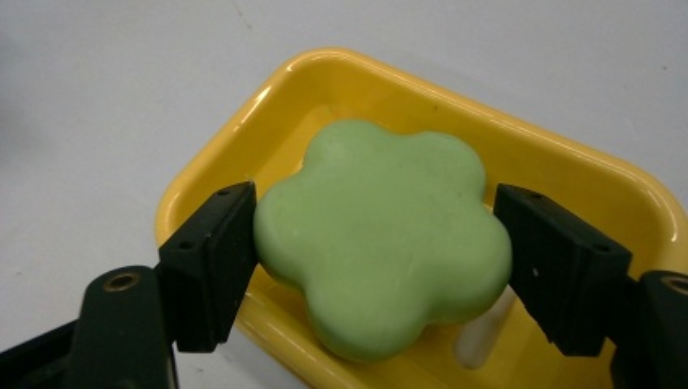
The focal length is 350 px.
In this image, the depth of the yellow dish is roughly 5.1 inches.
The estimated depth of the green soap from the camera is 2.9 inches.
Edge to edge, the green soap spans 2.0 inches.
